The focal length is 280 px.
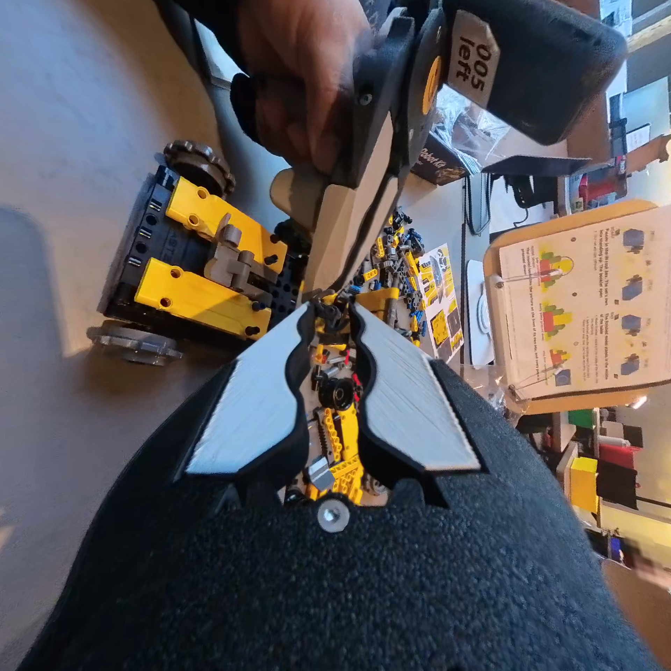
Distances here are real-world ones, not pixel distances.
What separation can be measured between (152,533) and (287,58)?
208mm

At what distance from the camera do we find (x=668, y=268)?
1.376ft

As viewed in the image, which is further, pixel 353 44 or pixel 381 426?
pixel 353 44

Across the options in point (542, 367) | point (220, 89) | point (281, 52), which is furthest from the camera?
point (542, 367)

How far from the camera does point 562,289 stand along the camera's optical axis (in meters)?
0.452

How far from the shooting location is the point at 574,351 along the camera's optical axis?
47.9 centimetres

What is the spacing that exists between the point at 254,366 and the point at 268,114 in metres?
0.162

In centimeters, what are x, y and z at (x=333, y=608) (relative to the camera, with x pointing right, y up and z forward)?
(0.0, -4.0, 4.1)

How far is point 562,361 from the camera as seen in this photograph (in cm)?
48.9

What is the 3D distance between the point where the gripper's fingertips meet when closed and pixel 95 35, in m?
0.199

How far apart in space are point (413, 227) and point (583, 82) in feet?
0.952

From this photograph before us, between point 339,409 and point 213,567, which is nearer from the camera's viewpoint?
point 213,567

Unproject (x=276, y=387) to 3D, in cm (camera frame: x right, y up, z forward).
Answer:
(-1.8, -1.6, 8.5)

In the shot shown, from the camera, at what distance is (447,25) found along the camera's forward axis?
147mm

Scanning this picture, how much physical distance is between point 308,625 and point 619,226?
592mm

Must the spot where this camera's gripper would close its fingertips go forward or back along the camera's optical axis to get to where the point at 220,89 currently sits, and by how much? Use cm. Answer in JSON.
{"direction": "forward", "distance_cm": 5.2}

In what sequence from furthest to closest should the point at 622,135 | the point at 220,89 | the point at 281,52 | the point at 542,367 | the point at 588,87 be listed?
the point at 622,135 > the point at 542,367 > the point at 220,89 > the point at 281,52 > the point at 588,87

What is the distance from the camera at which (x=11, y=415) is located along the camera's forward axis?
0.130 metres

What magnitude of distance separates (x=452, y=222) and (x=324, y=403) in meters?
0.429

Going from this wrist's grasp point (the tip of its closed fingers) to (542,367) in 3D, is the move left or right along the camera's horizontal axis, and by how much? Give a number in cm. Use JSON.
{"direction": "right", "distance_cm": 36.6}

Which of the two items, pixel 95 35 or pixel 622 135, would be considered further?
pixel 622 135

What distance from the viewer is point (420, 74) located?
0.141 m

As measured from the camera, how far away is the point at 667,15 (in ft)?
12.850

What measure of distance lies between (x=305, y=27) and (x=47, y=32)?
0.426 ft

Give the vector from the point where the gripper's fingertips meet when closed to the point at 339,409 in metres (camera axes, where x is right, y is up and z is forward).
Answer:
(0.004, -0.083, 0.109)

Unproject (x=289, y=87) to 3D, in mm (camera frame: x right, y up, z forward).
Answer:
(-27, 145, 164)

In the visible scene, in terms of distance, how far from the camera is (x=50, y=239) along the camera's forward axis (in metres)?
0.140
